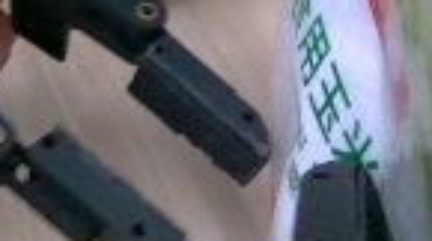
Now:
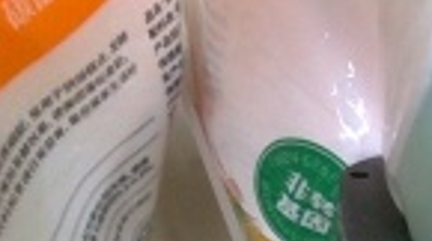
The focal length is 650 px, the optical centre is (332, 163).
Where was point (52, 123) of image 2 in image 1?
out of view
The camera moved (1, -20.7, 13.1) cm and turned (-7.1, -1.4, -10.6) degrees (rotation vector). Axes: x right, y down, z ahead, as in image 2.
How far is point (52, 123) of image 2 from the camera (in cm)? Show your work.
Same point in image 1: out of view, so can't triangulate
Depth ≈ 10.3 cm
